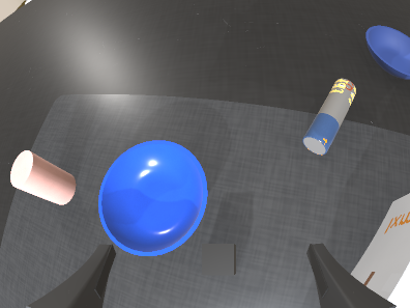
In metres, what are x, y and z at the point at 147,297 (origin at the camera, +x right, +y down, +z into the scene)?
(-0.044, 0.106, 0.153)

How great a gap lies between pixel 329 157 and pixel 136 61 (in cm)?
22.7

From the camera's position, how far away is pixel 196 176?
168 millimetres

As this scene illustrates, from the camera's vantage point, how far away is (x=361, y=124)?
0.176 metres

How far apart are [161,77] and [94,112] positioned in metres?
0.081

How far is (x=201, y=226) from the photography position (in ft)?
0.553

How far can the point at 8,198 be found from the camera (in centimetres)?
22.4

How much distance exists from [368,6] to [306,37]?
0.486 feet

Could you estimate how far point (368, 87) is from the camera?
189mm

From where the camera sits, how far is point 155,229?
0.170 metres

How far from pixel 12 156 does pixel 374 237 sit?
0.405m

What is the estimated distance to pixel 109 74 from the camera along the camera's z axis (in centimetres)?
26.3

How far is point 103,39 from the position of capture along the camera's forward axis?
303 mm

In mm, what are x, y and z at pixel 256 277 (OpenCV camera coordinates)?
(35, 84, 146)

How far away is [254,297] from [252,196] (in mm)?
73

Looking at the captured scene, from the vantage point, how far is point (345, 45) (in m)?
0.215

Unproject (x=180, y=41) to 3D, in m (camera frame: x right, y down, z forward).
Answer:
(-0.029, -0.131, 0.260)

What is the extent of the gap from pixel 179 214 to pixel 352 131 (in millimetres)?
157
